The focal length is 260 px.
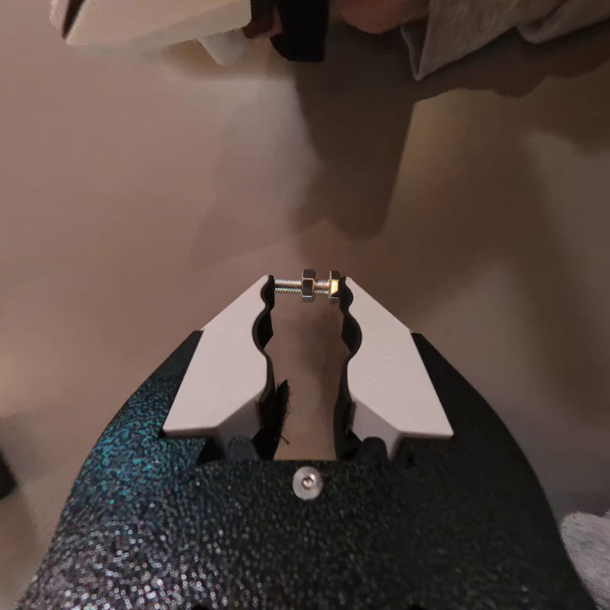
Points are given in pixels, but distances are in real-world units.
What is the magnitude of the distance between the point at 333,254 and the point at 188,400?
145 mm

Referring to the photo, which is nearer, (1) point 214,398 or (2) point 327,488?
(2) point 327,488

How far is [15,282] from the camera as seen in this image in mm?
231

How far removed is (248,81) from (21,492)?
417 millimetres

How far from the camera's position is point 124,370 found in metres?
0.220

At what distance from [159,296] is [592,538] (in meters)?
0.314

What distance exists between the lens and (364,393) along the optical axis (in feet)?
0.234

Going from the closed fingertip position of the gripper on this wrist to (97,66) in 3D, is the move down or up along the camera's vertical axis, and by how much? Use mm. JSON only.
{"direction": "up", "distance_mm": 178}

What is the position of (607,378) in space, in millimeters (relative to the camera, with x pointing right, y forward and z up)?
(198, 167, -48)

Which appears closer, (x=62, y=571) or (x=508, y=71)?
(x=62, y=571)

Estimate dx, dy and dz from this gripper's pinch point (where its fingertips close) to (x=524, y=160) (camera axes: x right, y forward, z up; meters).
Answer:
(0.143, 0.015, 0.079)

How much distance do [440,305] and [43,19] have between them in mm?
392

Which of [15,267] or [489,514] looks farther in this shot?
[15,267]

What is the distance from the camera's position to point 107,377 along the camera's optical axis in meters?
0.223

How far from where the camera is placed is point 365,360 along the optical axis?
0.268 feet

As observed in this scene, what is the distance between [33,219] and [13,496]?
10.33 inches

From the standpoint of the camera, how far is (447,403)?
0.227 feet

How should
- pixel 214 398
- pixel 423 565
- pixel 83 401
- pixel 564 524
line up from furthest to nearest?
1. pixel 83 401
2. pixel 564 524
3. pixel 214 398
4. pixel 423 565

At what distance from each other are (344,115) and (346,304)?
149 millimetres

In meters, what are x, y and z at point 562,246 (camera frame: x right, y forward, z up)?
(0.167, 0.167, 0.038)

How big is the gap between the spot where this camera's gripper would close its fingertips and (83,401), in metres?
0.235

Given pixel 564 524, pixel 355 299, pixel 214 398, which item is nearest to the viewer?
pixel 214 398

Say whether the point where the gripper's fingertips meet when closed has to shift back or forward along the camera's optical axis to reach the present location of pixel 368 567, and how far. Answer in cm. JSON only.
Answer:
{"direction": "back", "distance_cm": 11.2}

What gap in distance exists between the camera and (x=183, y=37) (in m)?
0.093

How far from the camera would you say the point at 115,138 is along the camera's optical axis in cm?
20.9

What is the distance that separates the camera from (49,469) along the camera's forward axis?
23.7 cm

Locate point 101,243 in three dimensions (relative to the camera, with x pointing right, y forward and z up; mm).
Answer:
(-172, 216, 52)
